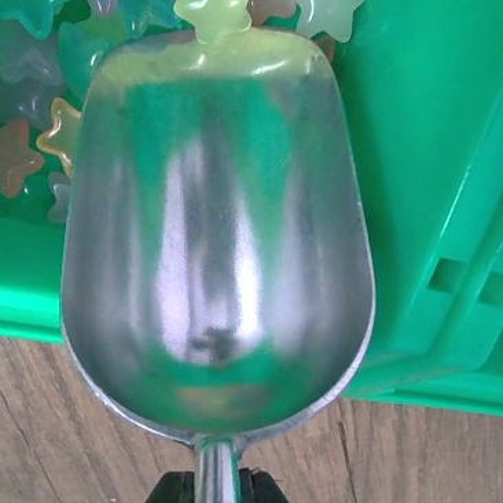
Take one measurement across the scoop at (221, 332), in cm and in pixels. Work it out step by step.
Real size ≈ 5.4 cm
Opposite edges: (66, 339), (371, 327)
Size in the image = sqrt((371 - 66)^2 + (339 - 327)^2) = 305 px
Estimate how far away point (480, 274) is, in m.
0.11
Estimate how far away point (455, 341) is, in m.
0.11
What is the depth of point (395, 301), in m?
0.11
